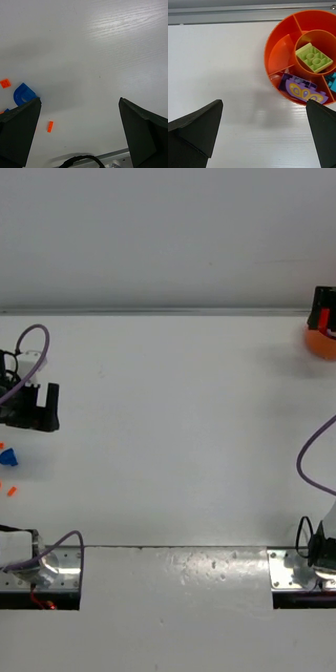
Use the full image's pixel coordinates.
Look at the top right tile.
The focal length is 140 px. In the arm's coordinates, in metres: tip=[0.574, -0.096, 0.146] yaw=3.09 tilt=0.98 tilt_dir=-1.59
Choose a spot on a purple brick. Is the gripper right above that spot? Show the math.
Purple brick: pixel (302, 89)
Where the gripper would land: (268, 101)
Offset right in the picture ≈ 0.049 m
Offset up in the picture ≈ 0.017 m
Picture right, in the arm's axes = (cos(yaw), sin(yaw)) = (cos(3.09), sin(3.09)) = (-0.999, 0.052)
Picture up, in the arm's axes = (-sin(yaw), cos(yaw)) = (-0.052, -0.999)
Move = offset right * picture right + offset up * picture up = 0.049 * (-0.999, 0.052) + 0.017 * (-0.052, -0.999) = (-0.050, -0.014) m
New position = tip + move = (0.574, -0.096) + (-0.050, -0.014) = (0.524, -0.110) m
Length of the move = sqrt((-0.050)^2 + (-0.014)^2) = 0.052 m
Lined up (within 0.02 m)? 0.052 >= 0.02, so no
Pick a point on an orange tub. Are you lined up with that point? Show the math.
Orange tub: pixel (280, 53)
Where the gripper would land: (268, 101)
Offset right in the picture ≈ 0.026 m
Offset up in the picture ≈ 0.098 m
Picture right, in the arm's axes = (cos(yaw), sin(yaw)) = (cos(3.09), sin(3.09)) = (-0.999, 0.052)
Picture up, in the arm's axes = (-sin(yaw), cos(yaw)) = (-0.052, -0.999)
Move = offset right * picture right + offset up * picture up = 0.026 * (-0.999, 0.052) + 0.098 * (-0.052, -0.999) = (-0.031, -0.097) m
New position = tip + move = (0.574, -0.096) + (-0.031, -0.097) = (0.543, -0.193) m
Length of the move = sqrt((-0.031)^2 + (-0.097)^2) = 0.102 m
Lined up (within 0.02 m)? 0.102 >= 0.02, so no
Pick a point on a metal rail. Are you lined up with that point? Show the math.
Metal rail: pixel (238, 15)
Where the gripper would land: (268, 101)
Offset right in the picture ≈ -0.069 m
Offset up in the picture ≈ 0.200 m
Picture right, in the arm's axes = (cos(yaw), sin(yaw)) = (cos(3.09), sin(3.09)) = (-0.999, 0.052)
Picture up, in the arm's axes = (-sin(yaw), cos(yaw)) = (-0.052, -0.999)
Move = offset right * picture right + offset up * picture up = -0.069 * (-0.999, 0.052) + 0.200 * (-0.052, -0.999) = (0.059, -0.203) m
New position = tip + move = (0.574, -0.096) + (0.059, -0.203) = (0.633, -0.299) m
Length of the move = sqrt(0.059^2 + (-0.203)^2) = 0.211 m
Lined up (within 0.02 m)? 0.211 >= 0.02, so no
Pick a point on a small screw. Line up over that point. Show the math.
Small screw: pixel (334, 7)
Where the gripper would land: (268, 101)
Offset right in the picture ≈ 0.156 m
Offset up in the picture ≈ 0.219 m
Picture right, in the arm's axes = (cos(yaw), sin(yaw)) = (cos(3.09), sin(3.09)) = (-0.999, 0.052)
Picture up, in the arm's axes = (-sin(yaw), cos(yaw)) = (-0.052, -0.999)
Move = offset right * picture right + offset up * picture up = 0.156 * (-0.999, 0.052) + 0.219 * (-0.052, -0.999) = (-0.167, -0.211) m
New position = tip + move = (0.574, -0.096) + (-0.167, -0.211) = (0.407, -0.307) m
Length of the move = sqrt((-0.167)^2 + (-0.211)^2) = 0.269 m
Lined up before the move (within 0.02 m)? 0.269 >= 0.02, so no
